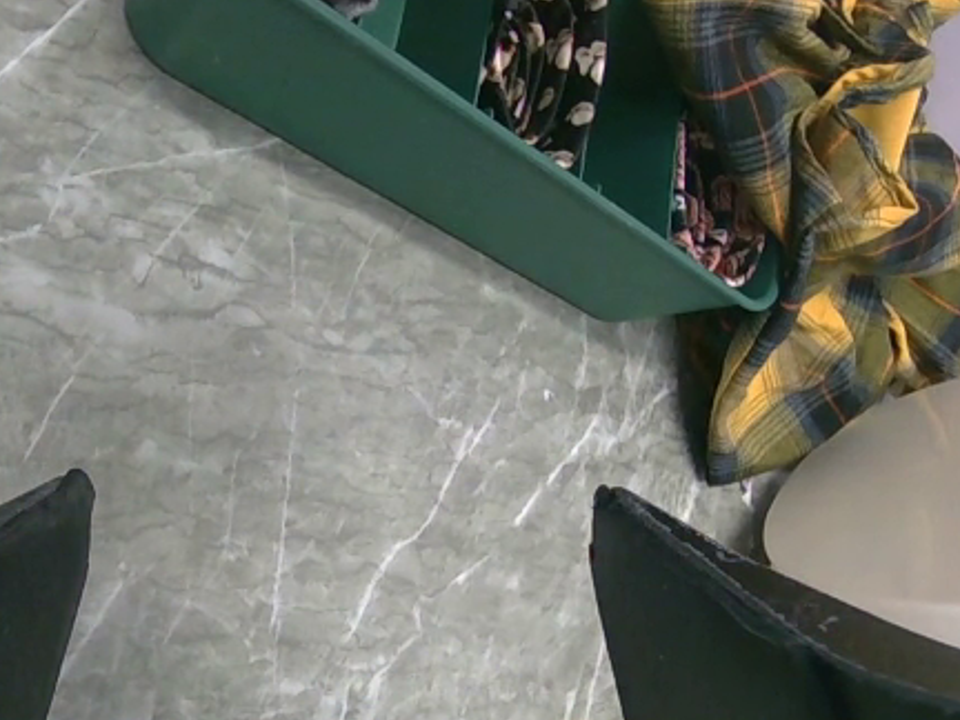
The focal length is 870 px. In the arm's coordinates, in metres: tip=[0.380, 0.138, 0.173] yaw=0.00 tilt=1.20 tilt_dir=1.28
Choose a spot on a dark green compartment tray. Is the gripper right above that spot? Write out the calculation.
Dark green compartment tray: at (372, 94)
Where the gripper would land: (59, 541)
Offset right in the picture ≈ 0.071 m
Offset up in the picture ≈ 0.151 m
Picture right, in the arm's axes = (cos(yaw), sin(yaw)) = (cos(0.00), sin(0.00)) = (1.000, 0.000)
Picture up, in the arm's axes = (-sin(yaw), cos(yaw)) = (0.000, 1.000)
Move = offset right × picture right + offset up × picture up = 0.071 × (1.000, 0.000) + 0.151 × (0.000, 1.000) = (0.071, 0.151) m
Target = tip + move = (0.380, 0.138) + (0.071, 0.151) = (0.451, 0.289) m
Length of the move = √(0.071² + 0.151²) = 0.167 m
Lined up (within 0.02 m)? 0.167 ≥ 0.02, so no
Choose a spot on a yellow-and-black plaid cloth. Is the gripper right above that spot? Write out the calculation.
Yellow-and-black plaid cloth: at (798, 5)
Where the gripper would land: (59, 541)
Offset right in the picture ≈ 0.254 m
Offset up in the picture ≈ 0.234 m
Picture right, in the arm's axes = (cos(yaw), sin(yaw)) = (cos(0.00), sin(0.00)) = (1.000, 0.000)
Picture up, in the arm's axes = (-sin(yaw), cos(yaw)) = (0.000, 1.000)
Move = offset right × picture right + offset up × picture up = 0.254 × (1.000, 0.000) + 0.234 × (0.000, 1.000) = (0.254, 0.234) m
Target = tip + move = (0.380, 0.138) + (0.254, 0.234) = (0.634, 0.372) m
Length of the move = √(0.254² + 0.234²) = 0.345 m
Lined up (within 0.02 m)? 0.345 ≥ 0.02, so no
